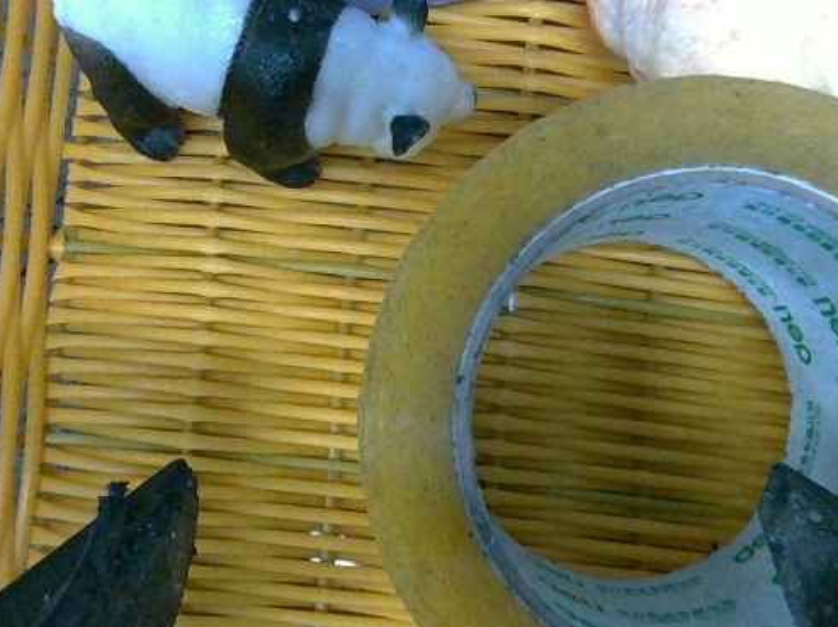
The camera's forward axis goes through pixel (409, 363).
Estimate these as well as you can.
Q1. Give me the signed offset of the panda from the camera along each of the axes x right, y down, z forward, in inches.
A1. (-1.6, -2.2, 4.5)

